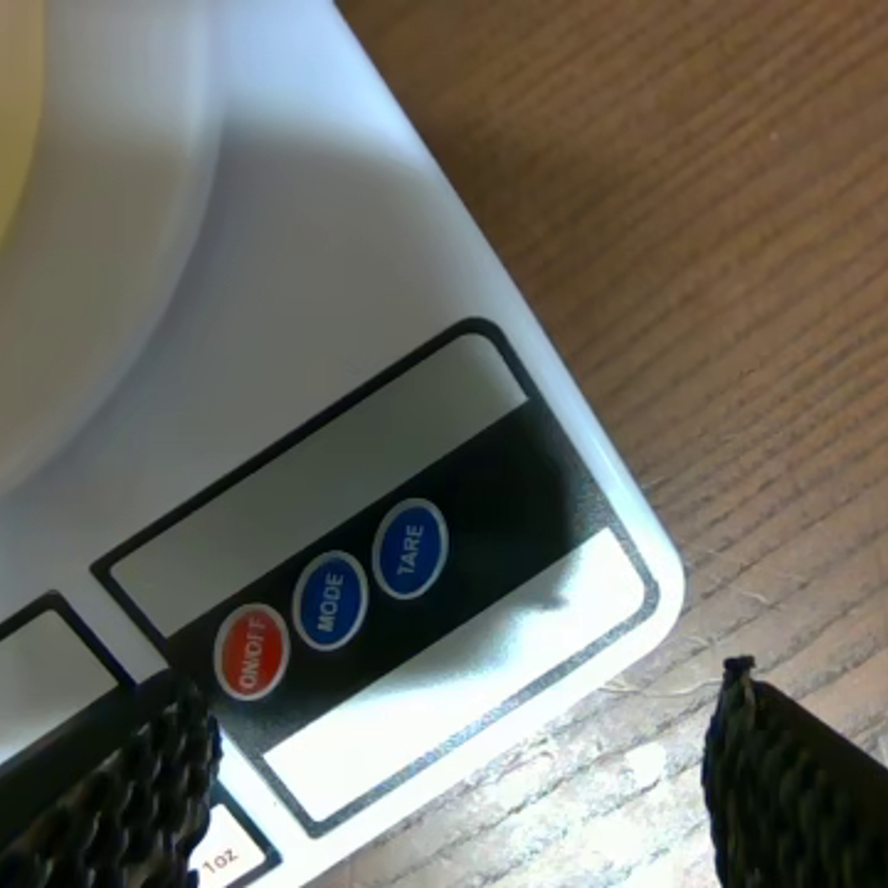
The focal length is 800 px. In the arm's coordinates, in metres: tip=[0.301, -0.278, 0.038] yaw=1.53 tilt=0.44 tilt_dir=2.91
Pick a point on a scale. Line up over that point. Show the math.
Scale: at (235, 467)
Where the gripper would land: (447, 658)
Gap right in the picture ≈ -0.031 m
Gap up in the picture ≈ 0.029 m
Picture right, in the arm's axes = (cos(yaw), sin(yaw)) = (cos(1.53), sin(1.53)) = (0.041, 0.999)
Picture up, in the arm's axes = (-sin(yaw), cos(yaw)) = (-0.999, 0.041)
Move = gap right × picture right + gap up × picture up = -0.031 × (0.041, 0.999) + 0.029 × (-0.999, 0.041) = (-0.030, -0.030) m
Goal = tip + move = (0.301, -0.278) + (-0.030, -0.030) = (0.271, -0.308) m
Length of the move = √((-0.030)² + (-0.030)²) = 0.042 m
Lined up before moving (within 0.02 m)? 0.042 ≥ 0.02, so no
